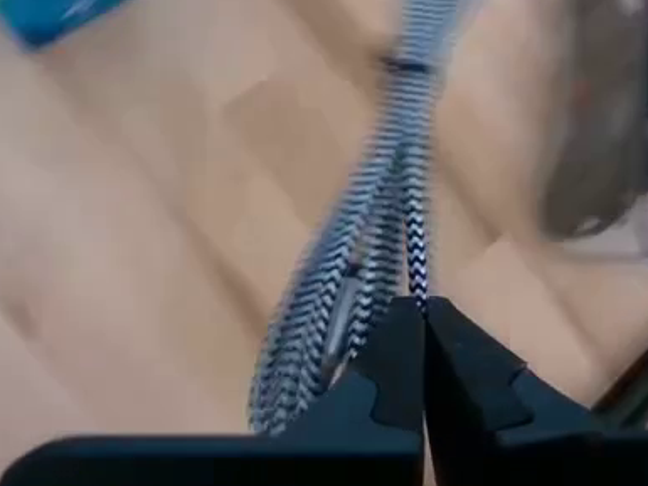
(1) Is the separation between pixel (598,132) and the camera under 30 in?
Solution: yes
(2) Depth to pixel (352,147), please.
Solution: Estimated at 12.1 in.
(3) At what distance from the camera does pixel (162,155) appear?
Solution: Somewhere near 11.3 in.
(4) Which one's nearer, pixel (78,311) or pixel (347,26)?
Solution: The nearer one is pixel (78,311).
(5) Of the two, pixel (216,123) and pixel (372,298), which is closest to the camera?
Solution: Pixel (372,298) is nearer the lens.
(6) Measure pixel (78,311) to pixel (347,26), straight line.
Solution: Best guess: 8.3 in.
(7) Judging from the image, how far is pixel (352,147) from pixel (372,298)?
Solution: Looks like 8.1 in.
